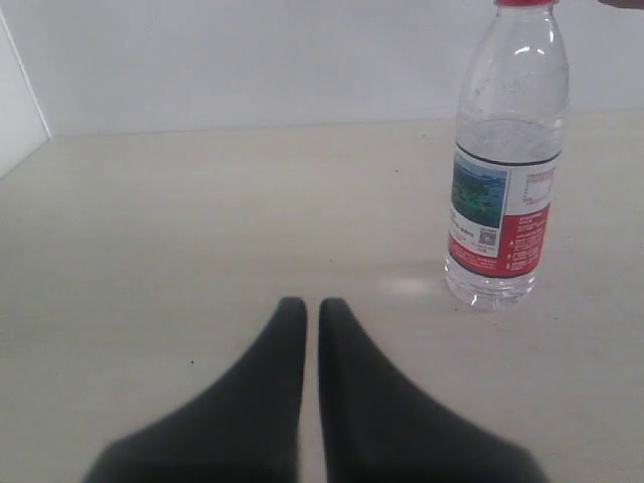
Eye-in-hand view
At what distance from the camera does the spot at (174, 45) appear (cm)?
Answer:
Around 65.4 cm.
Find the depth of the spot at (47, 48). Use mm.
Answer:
Around 677 mm.
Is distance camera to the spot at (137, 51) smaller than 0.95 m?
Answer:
Yes.
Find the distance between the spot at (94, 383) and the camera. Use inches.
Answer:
Around 14.1 in.
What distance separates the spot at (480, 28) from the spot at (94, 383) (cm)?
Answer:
Around 56.1 cm.
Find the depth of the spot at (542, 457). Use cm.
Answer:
Around 27.9 cm.
